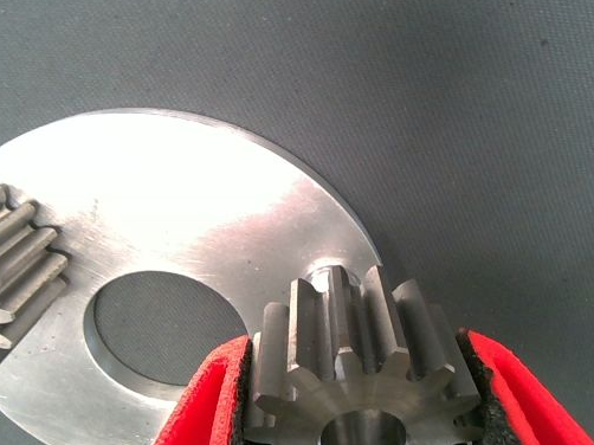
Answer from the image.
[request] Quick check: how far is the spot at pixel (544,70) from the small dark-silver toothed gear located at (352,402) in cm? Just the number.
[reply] 8.8
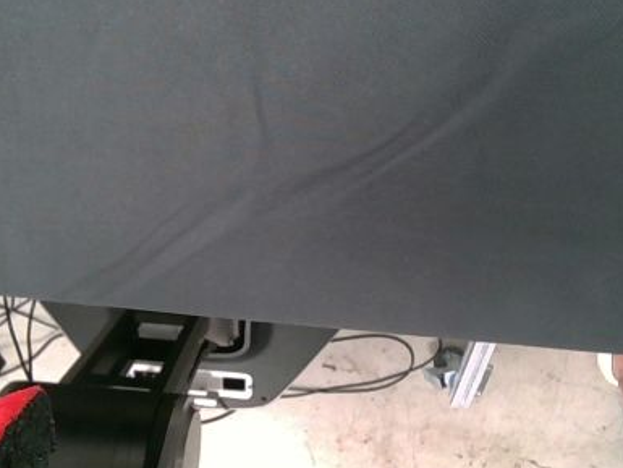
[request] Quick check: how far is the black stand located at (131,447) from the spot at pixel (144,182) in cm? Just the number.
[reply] 36.6
